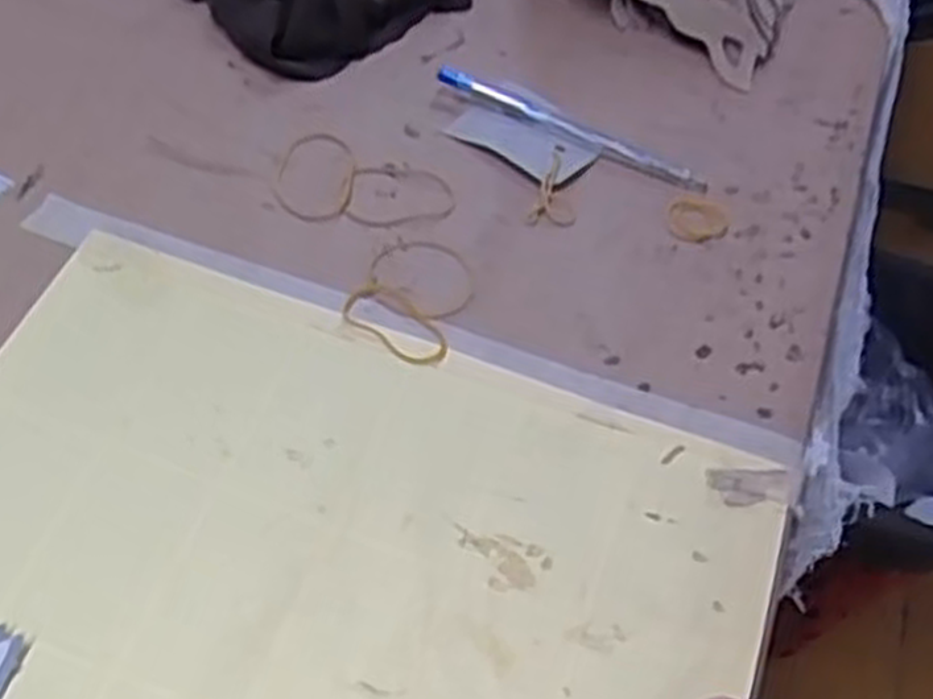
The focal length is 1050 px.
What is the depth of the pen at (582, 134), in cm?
51.5
